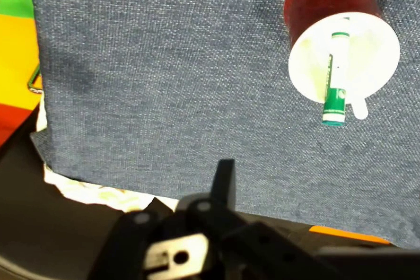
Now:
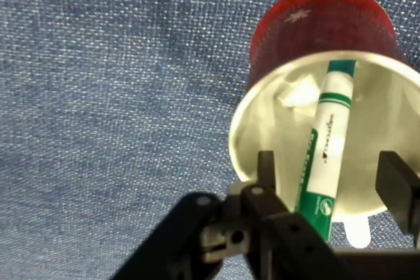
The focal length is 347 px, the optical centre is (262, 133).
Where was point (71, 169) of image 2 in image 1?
[155, 88]
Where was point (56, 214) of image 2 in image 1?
[137, 123]
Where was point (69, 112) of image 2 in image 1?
[161, 48]
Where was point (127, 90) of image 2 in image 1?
[204, 32]
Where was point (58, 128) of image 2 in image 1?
[151, 59]
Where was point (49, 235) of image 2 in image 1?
[129, 138]
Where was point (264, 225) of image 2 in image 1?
on the gripper
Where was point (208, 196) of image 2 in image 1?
on the gripper
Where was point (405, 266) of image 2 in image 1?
on the gripper
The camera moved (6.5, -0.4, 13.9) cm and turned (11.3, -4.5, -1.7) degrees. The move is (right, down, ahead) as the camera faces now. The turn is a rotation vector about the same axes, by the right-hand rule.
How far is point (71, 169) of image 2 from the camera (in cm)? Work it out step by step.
Same point in image 1: (155, 88)
Lens distortion: small
With the camera's turn undone = (155, 88) rotated by (-11.3, 4.5, 1.7) degrees = (185, 154)
Shift in x = 185 − 71 = 114 px
Pixels from centre = 185 − 262 = -77 px
Depth = (focal length × move right − pixels from centre × move ahead) ÷ shift = (347 × 6.5 − (-77) × 13.9) ÷ 114 = (2255.5 − (-1070.3)) ÷ 114 = 3325.8 ÷ 114 = 29.2 cm
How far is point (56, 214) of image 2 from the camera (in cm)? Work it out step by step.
Same point in image 1: (137, 123)
Lens distortion: small
With the camera's turn undone = (137, 123) rotated by (-11.3, 4.5, 1.7) degrees = (165, 188)
Shift in x = 165 − 56 = 109 px
Pixels from centre = 165 − 262 = -97 px
Depth = (focal length × move right − pixels from centre × move ahead) ÷ shift = (347 × 6.5 − (-97) × 13.9) ÷ 109 = (2255.5 − (-1348.3)) ÷ 109 = 3603.8 ÷ 109 = 33.1 cm
